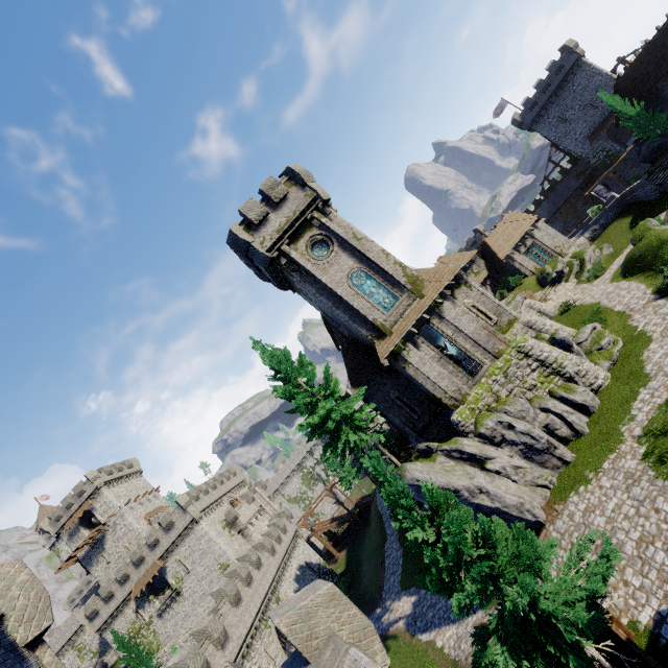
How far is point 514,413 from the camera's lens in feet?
64.1

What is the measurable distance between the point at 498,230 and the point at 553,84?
3000 centimetres

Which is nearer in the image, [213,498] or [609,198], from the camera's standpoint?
[609,198]

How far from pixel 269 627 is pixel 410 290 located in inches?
1238

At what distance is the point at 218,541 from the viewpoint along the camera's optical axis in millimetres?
46625

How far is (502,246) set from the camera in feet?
137

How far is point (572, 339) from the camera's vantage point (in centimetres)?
2291

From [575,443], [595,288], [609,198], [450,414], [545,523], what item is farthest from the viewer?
[609,198]

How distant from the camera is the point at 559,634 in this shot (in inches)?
380

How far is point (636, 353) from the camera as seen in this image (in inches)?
755

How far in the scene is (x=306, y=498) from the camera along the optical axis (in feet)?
262

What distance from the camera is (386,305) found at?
23172mm

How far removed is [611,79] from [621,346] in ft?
174

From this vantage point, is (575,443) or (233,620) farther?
(233,620)

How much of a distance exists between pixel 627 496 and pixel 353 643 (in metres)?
13.5

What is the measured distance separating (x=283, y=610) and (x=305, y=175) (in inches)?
974

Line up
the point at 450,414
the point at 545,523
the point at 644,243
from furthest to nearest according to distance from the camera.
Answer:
the point at 644,243 > the point at 450,414 > the point at 545,523

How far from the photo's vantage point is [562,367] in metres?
20.2

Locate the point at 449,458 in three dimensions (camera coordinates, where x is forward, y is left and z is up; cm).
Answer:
(1981, -684, -740)

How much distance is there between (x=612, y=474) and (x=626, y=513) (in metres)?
2.00

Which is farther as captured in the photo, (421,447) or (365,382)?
(365,382)

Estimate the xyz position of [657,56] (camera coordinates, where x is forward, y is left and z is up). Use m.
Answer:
(34.09, -32.98, 28.29)

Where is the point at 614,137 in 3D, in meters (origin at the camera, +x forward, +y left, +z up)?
(51.94, -43.58, 30.59)
